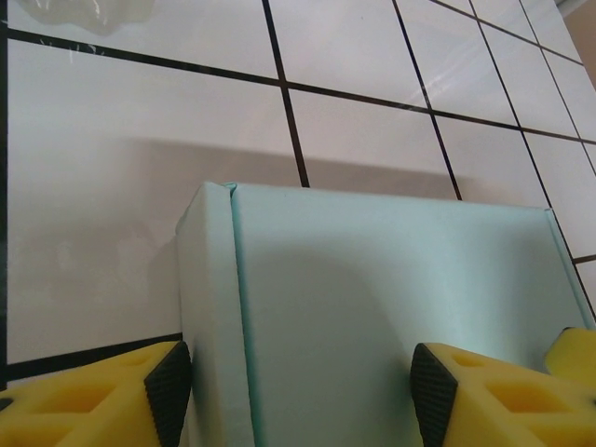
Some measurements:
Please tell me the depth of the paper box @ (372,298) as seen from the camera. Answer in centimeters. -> about 9.6 centimeters
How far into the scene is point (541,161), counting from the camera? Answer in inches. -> about 10.6 inches
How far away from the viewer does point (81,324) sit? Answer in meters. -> about 0.098 meters
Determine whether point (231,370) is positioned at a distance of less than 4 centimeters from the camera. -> no
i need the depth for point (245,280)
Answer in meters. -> about 0.081 meters
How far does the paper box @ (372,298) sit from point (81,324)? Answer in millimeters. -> about 78 millimeters
